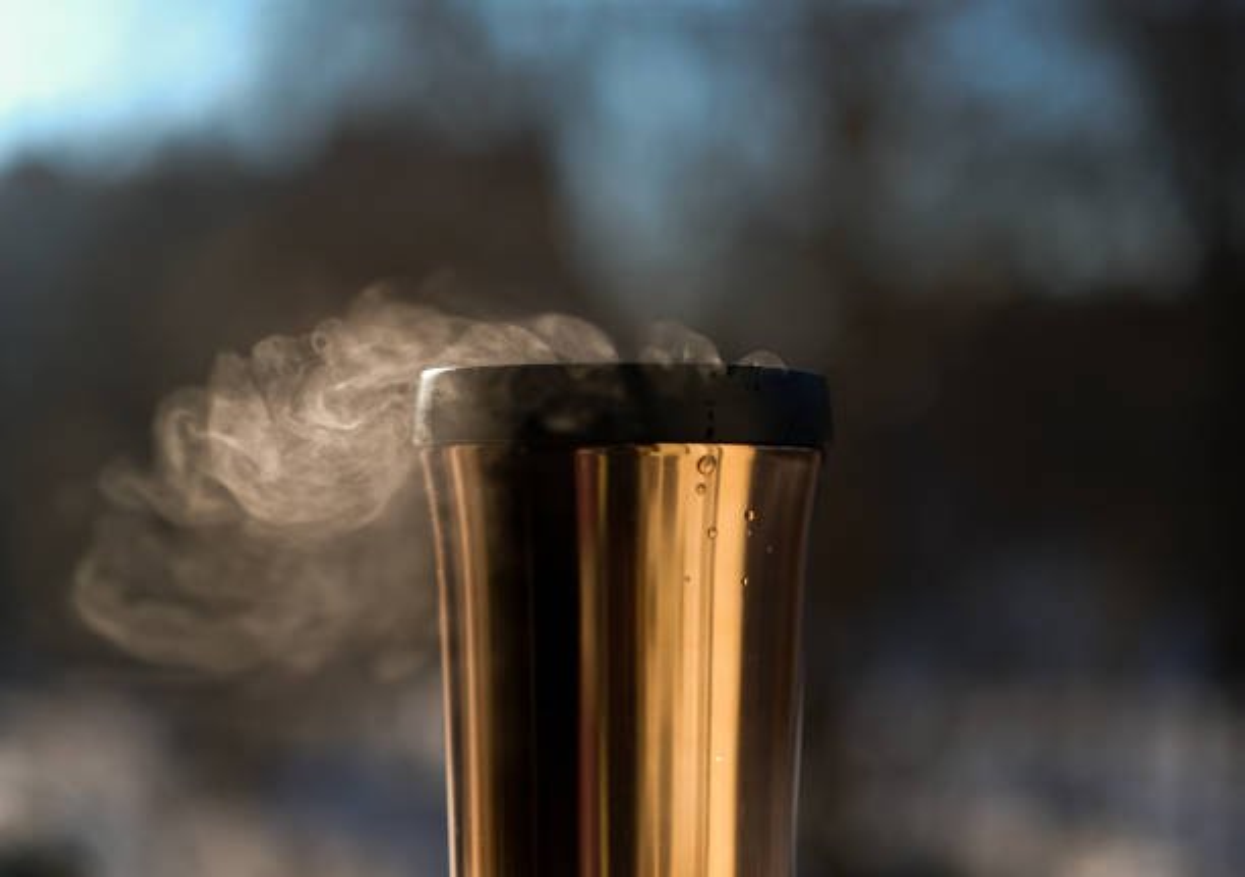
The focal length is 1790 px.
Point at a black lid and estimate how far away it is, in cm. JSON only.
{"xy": [623, 403], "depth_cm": 35.5}
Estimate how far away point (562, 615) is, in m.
0.36
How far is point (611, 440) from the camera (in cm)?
35.6
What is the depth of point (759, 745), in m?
0.37
